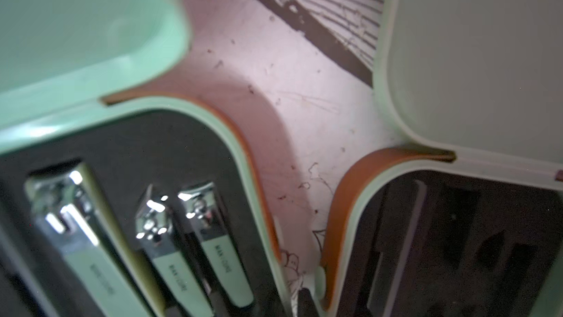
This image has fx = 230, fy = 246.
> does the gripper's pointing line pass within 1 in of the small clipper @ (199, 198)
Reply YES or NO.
NO
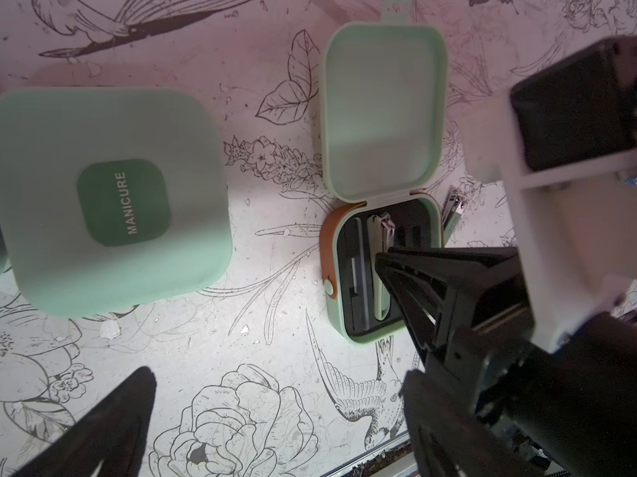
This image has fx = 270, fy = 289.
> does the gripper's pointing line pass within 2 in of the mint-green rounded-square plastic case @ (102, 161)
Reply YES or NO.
NO
